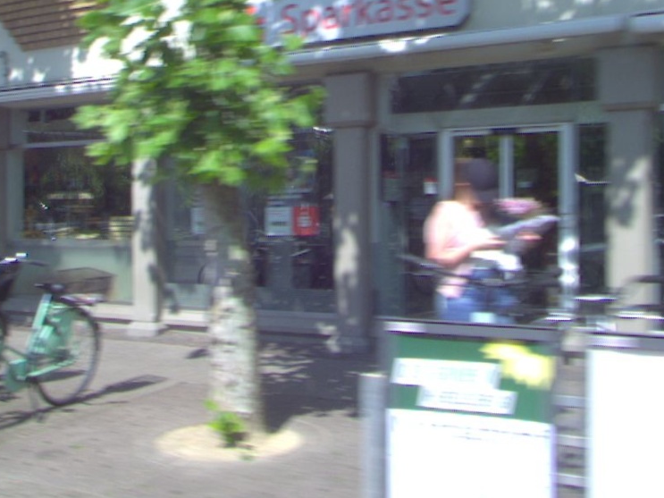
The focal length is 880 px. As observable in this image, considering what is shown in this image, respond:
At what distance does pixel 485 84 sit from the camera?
12.2 meters

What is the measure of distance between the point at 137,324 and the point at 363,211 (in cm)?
294

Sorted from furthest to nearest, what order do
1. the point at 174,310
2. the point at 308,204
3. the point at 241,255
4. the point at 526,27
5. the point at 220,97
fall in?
the point at 174,310, the point at 308,204, the point at 526,27, the point at 241,255, the point at 220,97

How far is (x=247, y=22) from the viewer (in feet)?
15.6

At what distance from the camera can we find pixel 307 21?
27.8ft

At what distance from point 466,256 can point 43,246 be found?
23.2 ft

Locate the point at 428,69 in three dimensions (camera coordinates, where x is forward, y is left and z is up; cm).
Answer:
(822, -88, 160)

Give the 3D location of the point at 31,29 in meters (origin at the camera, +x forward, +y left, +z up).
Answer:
(10.06, 3.58, 2.51)

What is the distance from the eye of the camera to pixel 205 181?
16.1 feet

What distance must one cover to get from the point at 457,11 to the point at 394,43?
1.98 ft

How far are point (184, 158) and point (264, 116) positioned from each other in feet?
1.75

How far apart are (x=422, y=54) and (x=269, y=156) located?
356 centimetres

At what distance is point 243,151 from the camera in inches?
192

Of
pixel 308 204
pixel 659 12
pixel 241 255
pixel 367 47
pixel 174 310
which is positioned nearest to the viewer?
pixel 241 255

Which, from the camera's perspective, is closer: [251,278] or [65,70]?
[251,278]

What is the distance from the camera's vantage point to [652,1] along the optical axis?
24.0ft

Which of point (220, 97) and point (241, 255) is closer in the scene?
point (220, 97)

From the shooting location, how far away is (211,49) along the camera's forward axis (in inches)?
189

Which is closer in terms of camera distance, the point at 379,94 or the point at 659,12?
the point at 659,12

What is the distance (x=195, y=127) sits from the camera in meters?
5.00

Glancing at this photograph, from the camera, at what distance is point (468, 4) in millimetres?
7802

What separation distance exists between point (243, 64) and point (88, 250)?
5.82m

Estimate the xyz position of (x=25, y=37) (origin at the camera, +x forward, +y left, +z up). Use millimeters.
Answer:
(10161, 3692, 2443)
